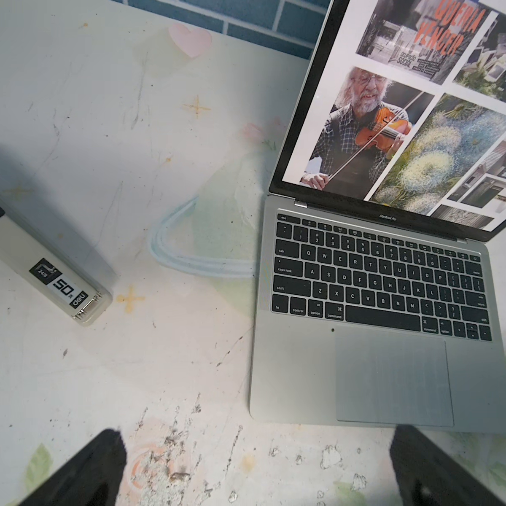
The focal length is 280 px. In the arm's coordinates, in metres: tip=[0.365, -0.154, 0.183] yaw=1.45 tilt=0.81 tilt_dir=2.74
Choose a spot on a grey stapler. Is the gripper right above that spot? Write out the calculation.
Grey stapler: at (6, 236)
Going straight down, the gripper lands at: (204, 390)
Offset right in the picture ≈ -0.152 m
Offset up in the picture ≈ 0.104 m
Picture right, in the arm's axes = (cos(yaw), sin(yaw)) = (cos(1.45), sin(1.45)) = (0.121, 0.993)
Picture up, in the arm's axes = (-sin(yaw), cos(yaw)) = (-0.993, 0.121)
Move = offset right × picture right + offset up × picture up = -0.152 × (0.121, 0.993) + 0.104 × (-0.993, 0.121) = (-0.122, -0.138) m
Target = tip + move = (0.365, -0.154) + (-0.122, -0.138) = (0.243, -0.292) m
Distance to move = √((-0.122)² + (-0.138)²) = 0.184 m
Lined up (within 0.02 m)? 0.184 ≥ 0.02, so no
